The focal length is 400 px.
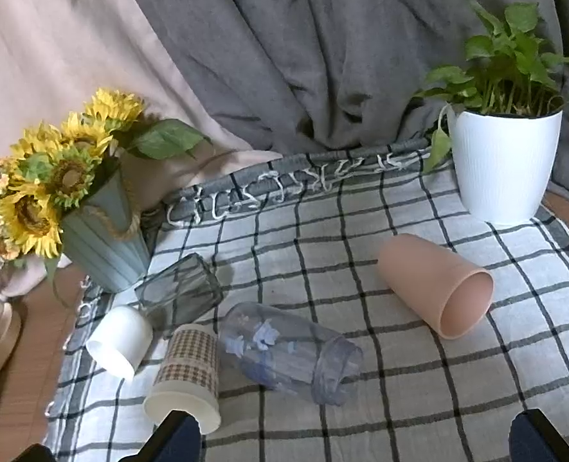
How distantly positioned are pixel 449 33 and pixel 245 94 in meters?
0.302

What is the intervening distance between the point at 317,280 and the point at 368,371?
0.143 metres

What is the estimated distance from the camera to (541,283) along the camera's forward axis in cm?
36.1

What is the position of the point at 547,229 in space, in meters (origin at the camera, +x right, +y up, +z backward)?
(0.327, 0.015, -0.422)

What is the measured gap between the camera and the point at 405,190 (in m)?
0.564

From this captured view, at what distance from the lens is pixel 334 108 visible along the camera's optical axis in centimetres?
58.6

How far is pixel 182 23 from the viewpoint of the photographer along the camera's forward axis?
47.9 centimetres

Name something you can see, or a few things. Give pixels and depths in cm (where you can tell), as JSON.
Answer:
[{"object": "clear blue-patterned glass", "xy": [291, 359]}, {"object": "white plant pot", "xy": [506, 163], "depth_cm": 39.2}, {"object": "white cup", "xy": [121, 340], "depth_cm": 41.0}, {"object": "sunflower pot", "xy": [108, 243], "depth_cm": 52.6}, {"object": "checked paper cup", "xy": [186, 378], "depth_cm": 32.7}, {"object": "dark glass tumbler", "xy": [179, 285]}]

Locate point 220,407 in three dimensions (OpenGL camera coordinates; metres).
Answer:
(-0.069, -0.171, -0.364)

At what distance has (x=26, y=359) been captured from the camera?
0.540 meters

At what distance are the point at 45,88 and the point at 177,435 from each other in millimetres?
635

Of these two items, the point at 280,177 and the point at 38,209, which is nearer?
the point at 38,209

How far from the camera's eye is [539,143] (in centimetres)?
36.7

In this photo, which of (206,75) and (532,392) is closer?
(532,392)

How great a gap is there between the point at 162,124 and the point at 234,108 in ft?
0.444

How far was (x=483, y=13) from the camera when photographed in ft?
1.194

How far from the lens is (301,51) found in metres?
0.518

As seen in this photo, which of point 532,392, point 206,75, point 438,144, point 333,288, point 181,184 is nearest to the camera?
point 532,392
